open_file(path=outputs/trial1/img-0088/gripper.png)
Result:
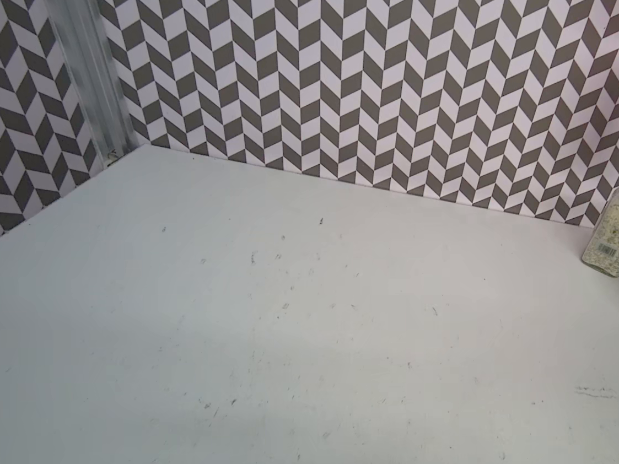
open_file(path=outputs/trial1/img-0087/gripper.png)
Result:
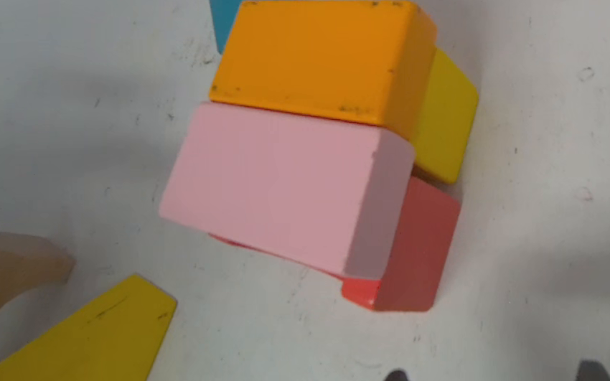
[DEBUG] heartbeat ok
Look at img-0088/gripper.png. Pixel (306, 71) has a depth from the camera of 50.5 centimeters.
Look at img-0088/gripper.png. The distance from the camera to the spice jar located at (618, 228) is 34.2 centimeters.
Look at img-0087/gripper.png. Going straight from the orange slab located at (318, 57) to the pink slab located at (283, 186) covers 3.0 centimeters.
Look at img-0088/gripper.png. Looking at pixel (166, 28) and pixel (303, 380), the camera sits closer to pixel (303, 380).
